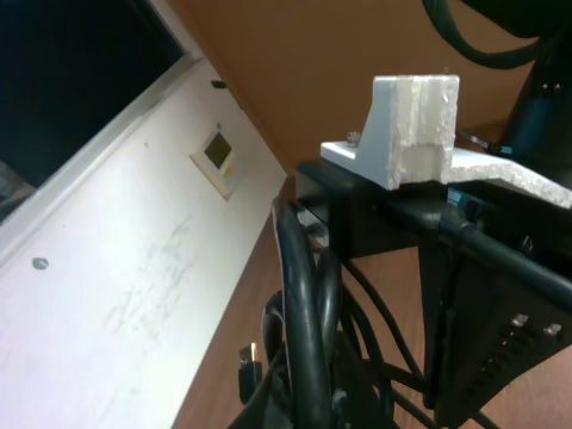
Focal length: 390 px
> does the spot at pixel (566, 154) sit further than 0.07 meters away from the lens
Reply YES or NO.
YES
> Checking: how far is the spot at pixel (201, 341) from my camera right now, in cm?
75.5 centimeters
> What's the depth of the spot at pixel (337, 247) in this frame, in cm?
11.5 centimeters
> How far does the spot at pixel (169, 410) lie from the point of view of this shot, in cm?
67.5 centimeters
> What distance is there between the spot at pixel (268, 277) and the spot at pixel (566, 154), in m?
0.723 meters
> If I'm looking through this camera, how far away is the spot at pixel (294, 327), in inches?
3.0 inches
